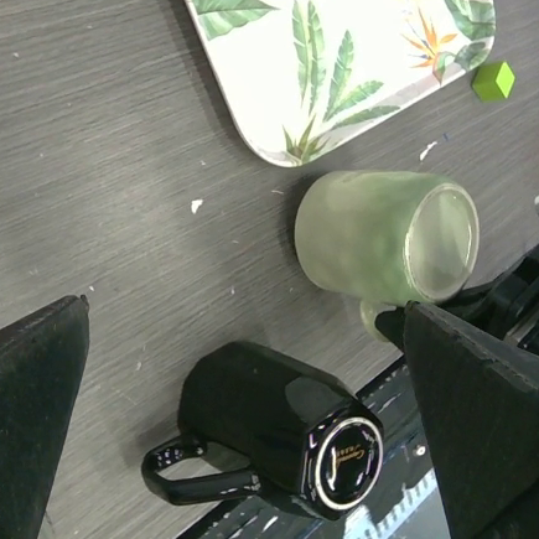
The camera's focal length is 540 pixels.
> Which side should the pale green mug be moved toward, right or left in this photo, to come in line with the gripper?
left
> Lateral avoidance of the leaf-print tray at <343, 27>: which direction should the gripper move?
left
> In the wrist camera image, which vertical direction is the pale green mug from the leaf-print tray at <343, 27>? Reply with down or up.
down
> Does a 6 cm forward stroke of the gripper leave the fingertips short of the pale green mug? (yes/no)
yes
